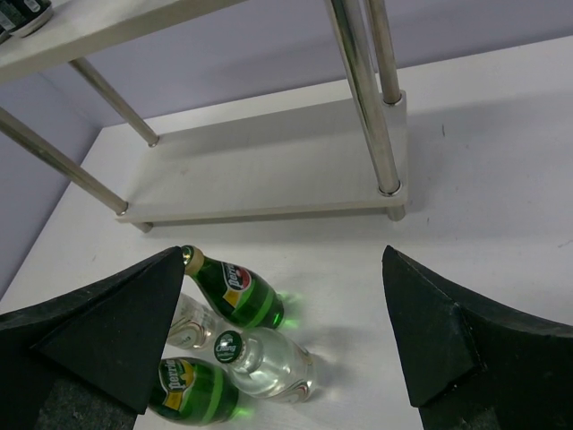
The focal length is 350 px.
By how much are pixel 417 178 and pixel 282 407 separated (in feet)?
1.153

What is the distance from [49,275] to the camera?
704 millimetres

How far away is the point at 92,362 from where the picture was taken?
8.4 cm

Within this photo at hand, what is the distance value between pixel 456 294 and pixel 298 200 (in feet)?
1.293

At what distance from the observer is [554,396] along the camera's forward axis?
0.054m

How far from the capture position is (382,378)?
1.282 feet

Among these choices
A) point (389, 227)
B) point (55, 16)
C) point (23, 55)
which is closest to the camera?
point (23, 55)

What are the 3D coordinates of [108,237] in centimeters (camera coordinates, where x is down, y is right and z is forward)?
(4.9, -36.8, 69.6)

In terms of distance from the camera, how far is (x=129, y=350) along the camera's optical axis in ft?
0.335

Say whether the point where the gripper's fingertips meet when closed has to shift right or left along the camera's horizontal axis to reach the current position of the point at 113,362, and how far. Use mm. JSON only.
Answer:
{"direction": "left", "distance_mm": 43}

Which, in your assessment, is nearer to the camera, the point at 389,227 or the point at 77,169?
the point at 389,227

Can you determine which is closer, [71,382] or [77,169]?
[71,382]

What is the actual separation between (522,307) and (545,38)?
0.450 m

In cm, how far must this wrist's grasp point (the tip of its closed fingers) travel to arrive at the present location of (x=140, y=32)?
24.2

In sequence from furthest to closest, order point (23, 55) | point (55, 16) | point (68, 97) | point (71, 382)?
point (68, 97) > point (55, 16) > point (23, 55) > point (71, 382)

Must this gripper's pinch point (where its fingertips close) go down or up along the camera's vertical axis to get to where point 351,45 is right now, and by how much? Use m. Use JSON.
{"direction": "up", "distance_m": 0.153}

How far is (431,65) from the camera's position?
0.614m

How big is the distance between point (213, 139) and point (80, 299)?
0.566m

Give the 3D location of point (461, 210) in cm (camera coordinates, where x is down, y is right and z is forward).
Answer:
(-0.4, 22.0, 45.9)

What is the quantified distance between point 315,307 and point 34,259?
0.658 metres

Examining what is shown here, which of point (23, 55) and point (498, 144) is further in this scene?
point (498, 144)

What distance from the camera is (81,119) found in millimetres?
915

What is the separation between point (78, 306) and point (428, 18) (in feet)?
2.124

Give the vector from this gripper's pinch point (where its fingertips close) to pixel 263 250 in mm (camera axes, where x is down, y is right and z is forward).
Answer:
(38, -41, 393)

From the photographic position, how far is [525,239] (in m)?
0.410

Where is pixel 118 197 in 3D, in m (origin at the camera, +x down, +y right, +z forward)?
(-0.027, -0.299, 0.598)

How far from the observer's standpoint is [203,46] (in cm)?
67.9
